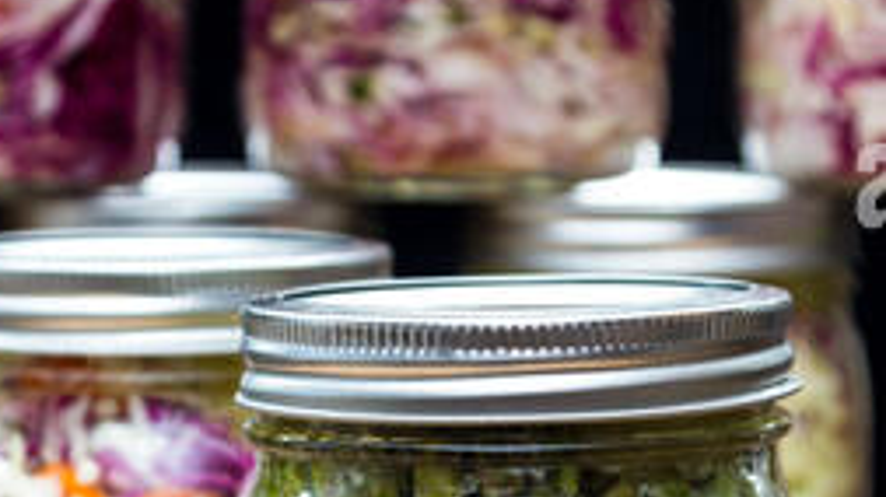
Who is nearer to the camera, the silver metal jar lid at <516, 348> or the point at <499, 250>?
The silver metal jar lid at <516, 348>

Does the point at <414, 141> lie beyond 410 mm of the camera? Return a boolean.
True

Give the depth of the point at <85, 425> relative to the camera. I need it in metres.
About 0.930 m

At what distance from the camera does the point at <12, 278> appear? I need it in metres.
About 0.928 m

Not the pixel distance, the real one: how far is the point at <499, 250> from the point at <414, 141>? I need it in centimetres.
About 9.5 cm

